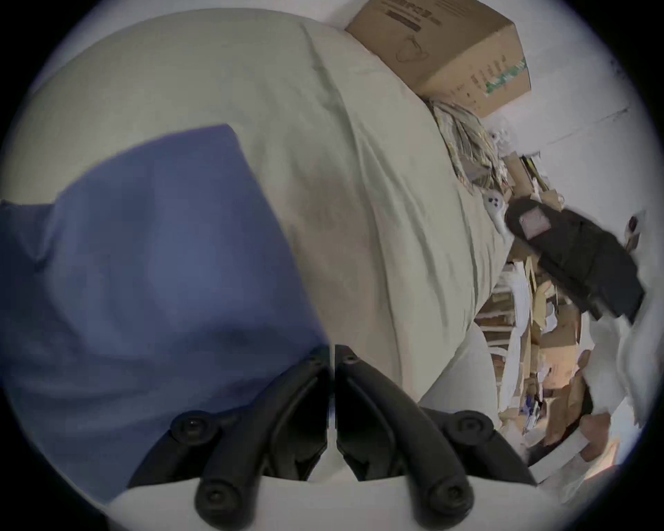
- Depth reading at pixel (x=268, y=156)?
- About 12.8 centimeters
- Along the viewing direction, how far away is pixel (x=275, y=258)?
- About 11.5 centimeters
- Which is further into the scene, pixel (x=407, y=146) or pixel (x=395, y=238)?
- Pixel (x=407, y=146)
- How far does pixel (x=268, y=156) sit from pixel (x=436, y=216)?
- About 21.0 centimeters
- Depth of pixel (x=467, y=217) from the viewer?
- About 29.1 centimeters
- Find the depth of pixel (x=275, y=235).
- About 11.7 centimeters
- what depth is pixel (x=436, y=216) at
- About 22.8 centimeters
